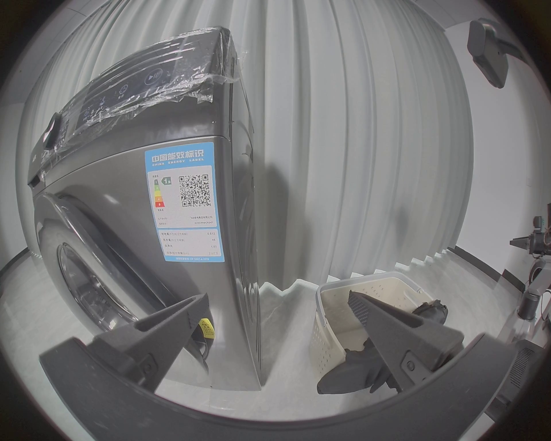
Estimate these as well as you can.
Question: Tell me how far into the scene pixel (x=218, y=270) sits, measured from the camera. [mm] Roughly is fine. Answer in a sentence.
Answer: The distance from the camera to pixel (x=218, y=270) comes out to 142mm.

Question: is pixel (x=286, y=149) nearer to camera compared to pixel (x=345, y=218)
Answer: Yes.

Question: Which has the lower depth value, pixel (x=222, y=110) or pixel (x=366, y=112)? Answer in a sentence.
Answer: Between pixel (x=366, y=112) and pixel (x=222, y=110), the nearer to the camera turns out to be pixel (x=222, y=110).

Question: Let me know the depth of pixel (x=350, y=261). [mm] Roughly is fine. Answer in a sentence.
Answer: The camera sees pixel (x=350, y=261) at a depth of 824mm.

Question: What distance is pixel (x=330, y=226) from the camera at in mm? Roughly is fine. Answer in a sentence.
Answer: The estimated depth of pixel (x=330, y=226) from the camera is 737mm.

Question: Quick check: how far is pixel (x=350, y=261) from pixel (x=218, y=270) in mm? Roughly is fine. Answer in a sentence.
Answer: The actual distance between pixel (x=350, y=261) and pixel (x=218, y=270) is close to 874mm.

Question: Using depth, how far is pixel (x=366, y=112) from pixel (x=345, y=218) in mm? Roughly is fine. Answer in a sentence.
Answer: The real-world distance between pixel (x=366, y=112) and pixel (x=345, y=218) is approximately 572mm.

